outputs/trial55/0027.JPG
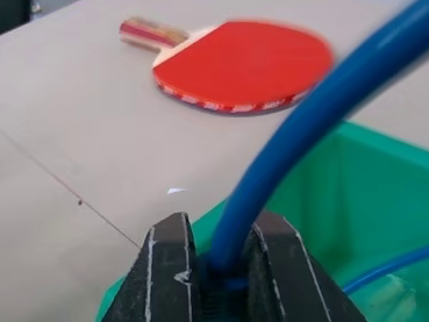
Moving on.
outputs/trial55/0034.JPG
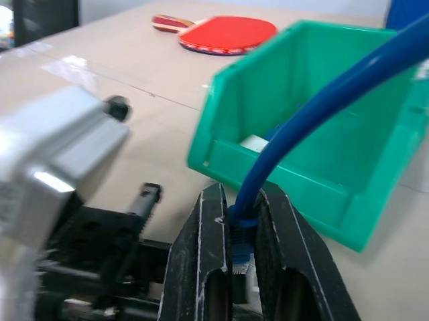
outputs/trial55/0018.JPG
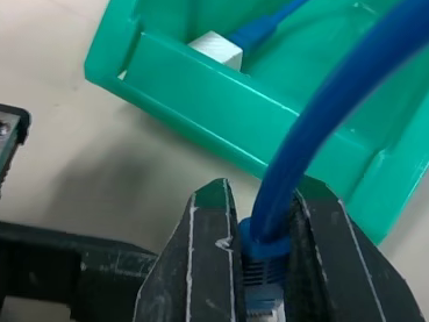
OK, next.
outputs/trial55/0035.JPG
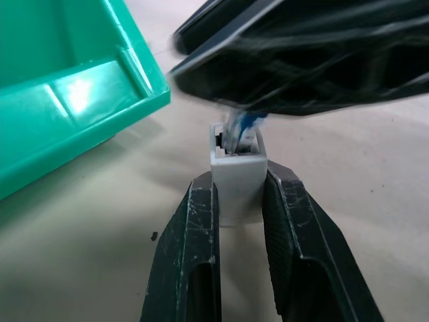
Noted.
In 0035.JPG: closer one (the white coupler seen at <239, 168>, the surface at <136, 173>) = the white coupler seen at <239, 168>
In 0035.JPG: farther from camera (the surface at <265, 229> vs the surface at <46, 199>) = the surface at <46, 199>
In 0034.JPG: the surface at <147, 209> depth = 14.9 centimetres
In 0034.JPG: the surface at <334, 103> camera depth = 5.6 centimetres
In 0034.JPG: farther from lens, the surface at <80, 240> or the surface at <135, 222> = the surface at <135, 222>
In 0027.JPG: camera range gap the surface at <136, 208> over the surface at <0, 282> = 4.4 centimetres
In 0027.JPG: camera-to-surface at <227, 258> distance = 7.7 centimetres
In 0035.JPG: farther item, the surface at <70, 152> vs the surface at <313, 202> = the surface at <70, 152>
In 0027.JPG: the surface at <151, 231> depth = 8.0 centimetres
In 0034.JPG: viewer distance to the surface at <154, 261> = 13.1 centimetres
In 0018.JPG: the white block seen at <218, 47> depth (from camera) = 18.1 centimetres
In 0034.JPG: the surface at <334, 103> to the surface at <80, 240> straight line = 10.4 centimetres
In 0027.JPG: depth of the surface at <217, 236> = 7.5 centimetres
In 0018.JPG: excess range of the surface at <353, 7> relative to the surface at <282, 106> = 10.3 centimetres
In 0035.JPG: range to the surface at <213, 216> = 6.7 centimetres
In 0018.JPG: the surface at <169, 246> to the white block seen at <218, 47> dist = 12.3 centimetres
